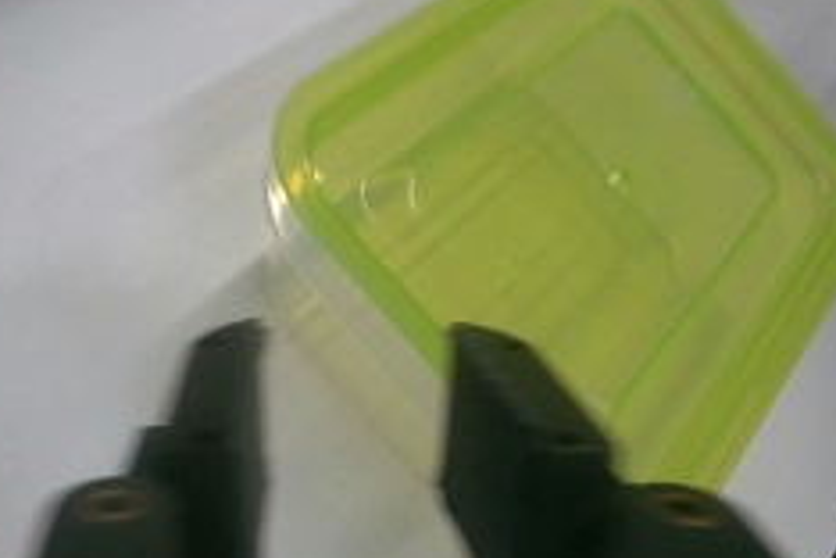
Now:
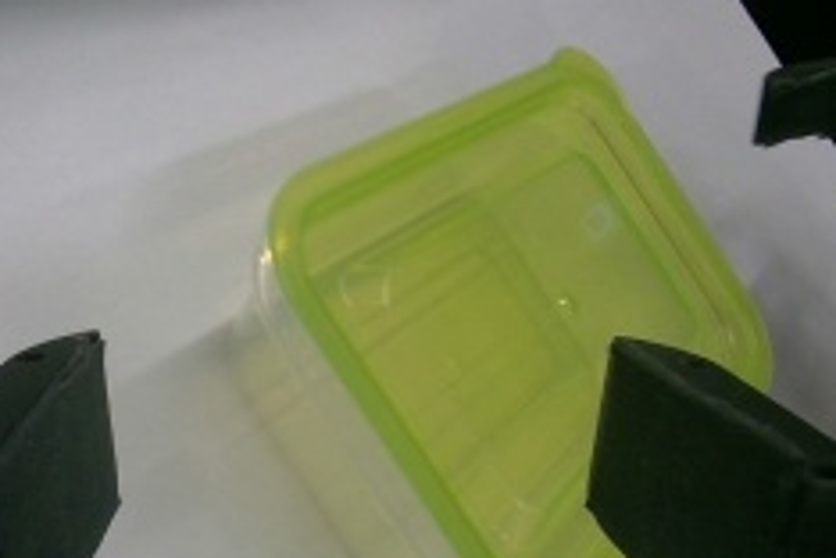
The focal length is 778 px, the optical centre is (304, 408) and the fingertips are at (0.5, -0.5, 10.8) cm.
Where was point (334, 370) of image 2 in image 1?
[369, 298]
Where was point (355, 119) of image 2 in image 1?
[372, 22]
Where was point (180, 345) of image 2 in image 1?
[217, 286]
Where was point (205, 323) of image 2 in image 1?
[240, 260]
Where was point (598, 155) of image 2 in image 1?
[644, 7]
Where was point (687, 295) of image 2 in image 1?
[764, 147]
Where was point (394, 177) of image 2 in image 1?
[408, 74]
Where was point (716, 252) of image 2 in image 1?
[795, 92]
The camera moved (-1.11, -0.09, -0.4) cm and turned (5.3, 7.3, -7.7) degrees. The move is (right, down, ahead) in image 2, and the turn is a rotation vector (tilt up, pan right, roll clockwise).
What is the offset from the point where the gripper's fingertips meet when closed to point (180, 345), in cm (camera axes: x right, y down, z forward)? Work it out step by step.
Same point in image 1: (217, 286)
Lens distortion: small
With the camera's turn undone = (217, 286) rotated by (-5.3, -7.3, 7.7) degrees = (129, 340)
Shift in x = 129 - 180 = -51 px
Pixels from centre = 129 - 304 = -175 px
Depth = (focal length × move right - pixels from centre × move ahead) / shift = (778 × (-1.11) - (-175) × (-0.4)) / (-51) = (-863.58 - 70) / (-51) = -933.58 / (-51) = 18.3 cm
Right of the camera = (x - centre x) × depth / focal length = (180 - 304) × 18.3 / 778 = -2.9 cm
Down from the camera = (y - centre y) × depth / focal length = (345 - 408) × 18.3 / 778 = -1.5 cm
Offset = (right, down, depth) - fingertips = (-2.9, -1.5, 18.3) - (0.5, -0.5, 10.8) = (-3.4, -1.0, 7.5) cm
Between the fingers? no
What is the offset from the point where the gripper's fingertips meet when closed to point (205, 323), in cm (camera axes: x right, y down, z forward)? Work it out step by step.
Same point in image 1: (240, 260)
Lens distortion: small
With the camera's turn undone = (240, 260) rotated by (-5.3, -7.3, 7.7) degrees = (156, 318)
Shift in x = 156 - 205 = -49 px
Pixels from centre = 156 - 304 = -148 px
Depth = (focal length × move right - pixels from centre × move ahead) / shift = (778 × (-1.11) - (-148) × (-0.4)) / (-49) = (-863.58 - 59.2) / (-49) = -922.78 / (-49) = 18.8 cm
Right of the camera = (x - centre x) × depth / focal length = (205 - 304) × 18.8 / 778 = -2.4 cm
Down from the camera = (y - centre y) × depth / focal length = (323 - 408) × 18.8 / 778 = -2.1 cm
Offset = (right, down, depth) - fingertips = (-2.4, -2.1, 18.8) - (0.5, -0.5, 10.8) = (-2.9, -1.6, 8.0) cm
Between the fingers? no
